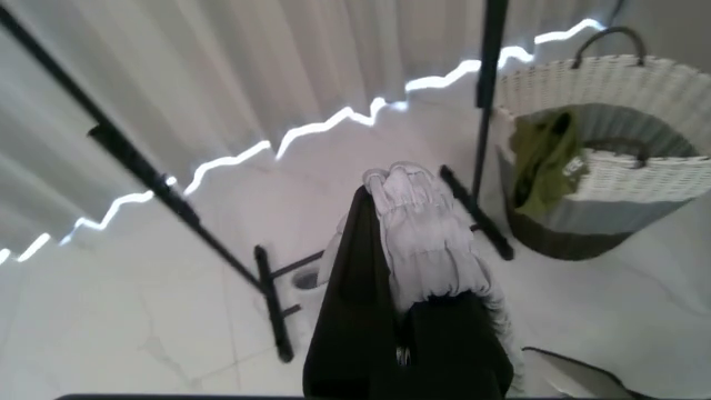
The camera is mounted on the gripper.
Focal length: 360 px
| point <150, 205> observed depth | 57.5 in. |
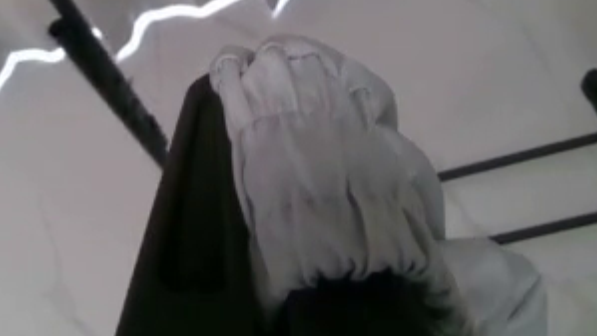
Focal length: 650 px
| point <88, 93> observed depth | 59.9 in. |
